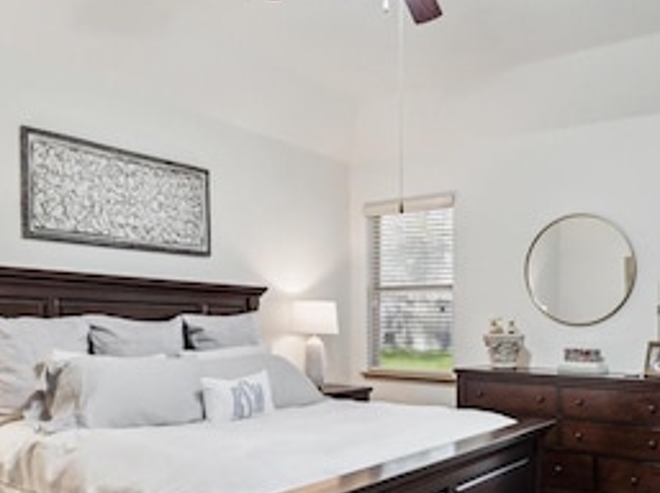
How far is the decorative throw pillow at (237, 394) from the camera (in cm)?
333.5
